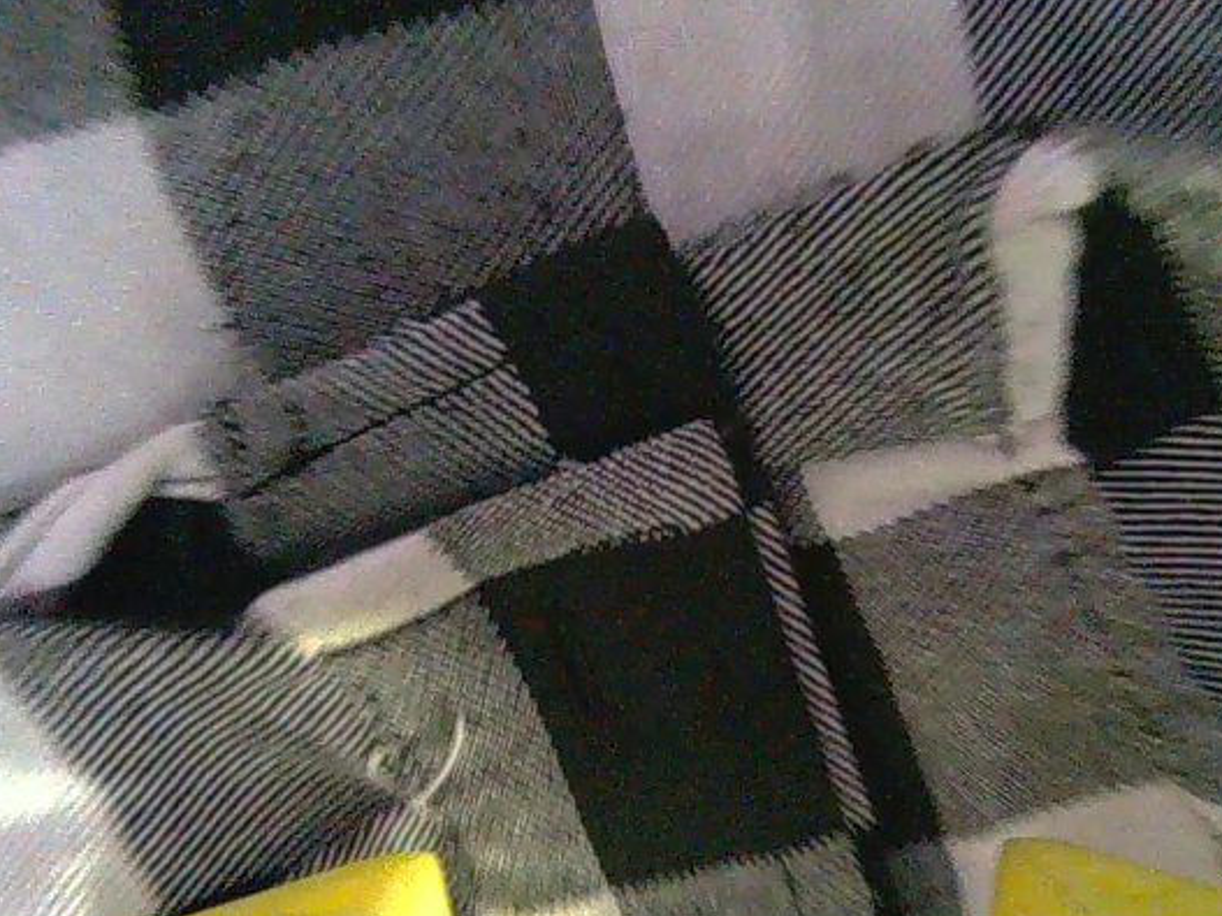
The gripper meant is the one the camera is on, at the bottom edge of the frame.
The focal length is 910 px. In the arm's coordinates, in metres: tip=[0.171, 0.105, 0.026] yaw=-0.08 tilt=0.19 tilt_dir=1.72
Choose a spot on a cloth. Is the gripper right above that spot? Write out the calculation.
Cloth: at (652, 675)
Spot straight below the gripper: (722, 870)
Error right in the picture ≈ -0.007 m
Error up in the picture ≈ 0.024 m
Picture right, in the arm's axes = (cos(yaw), sin(yaw)) = (cos(-0.08), sin(-0.08)) = (0.997, -0.080)
Picture up, in the arm's axes = (-sin(yaw), cos(yaw)) = (0.080, 0.997)
Move = error right · picture right + error up · picture up = -0.007 · (0.997, -0.080) + 0.024 · (0.080, 0.997) = (-0.005, 0.024) m
Goal = tip + move = (0.171, 0.105) + (-0.005, 0.024) = (0.166, 0.129) m
Length of the move = √((-0.005)² + 0.024²) = 0.025 m
Lined up (within 0.02 m)? 0.025 ≥ 0.02, so no
